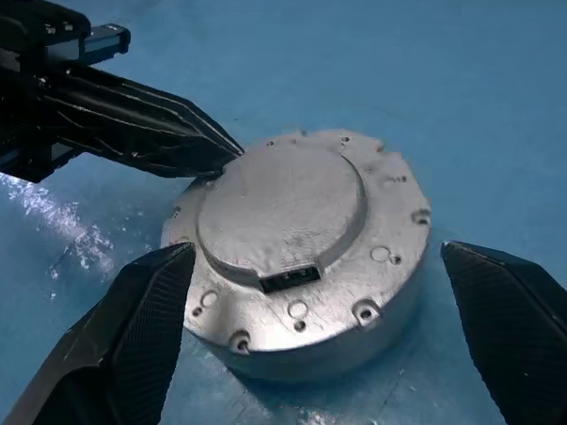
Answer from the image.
In the real scene, pixel (555, 361) and pixel (223, 408) are separated by 105 mm, point to point.
Depth-wise, of pixel (530, 377) and pixel (401, 343), the nearer is pixel (530, 377).
Pixel (201, 162) sits 143 mm from the camera.
Behind pixel (476, 255), at a greater camera distance, sits pixel (223, 408), by 44 mm.
The camera's distance to pixel (555, 361) comes out to 62 mm.
Looking through the camera, pixel (312, 197) is about 121 mm away.
